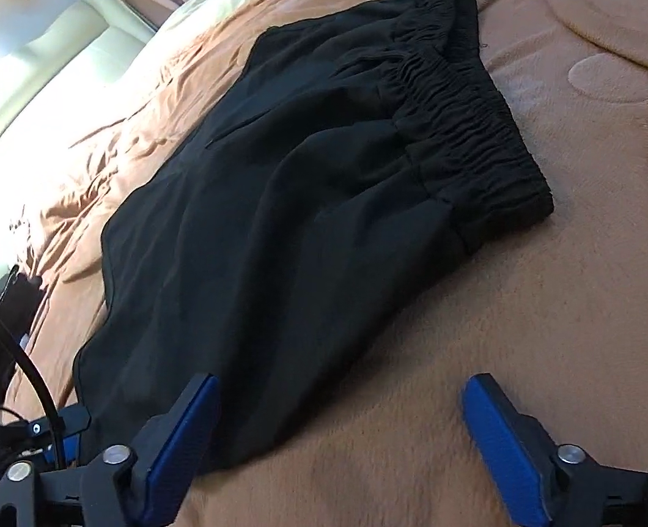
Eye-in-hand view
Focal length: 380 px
Depth to the shorts seen at (285, 233), please. I need it in centimeters. Number only. Answer: 17.2
Depth to the bedspread seen at (621, 294), please. I need it in centimeters. Number only. Answer: 10.2
Depth to the surface at (353, 368), please. I need it in centimeters. Number only. Answer: 14.9
Depth to the surface at (314, 147), please. I need it in centimeters. Number only. Answer: 17.7
Depth to the surface at (302, 197), please. I need it in centimeters. Number only. Answer: 17.4
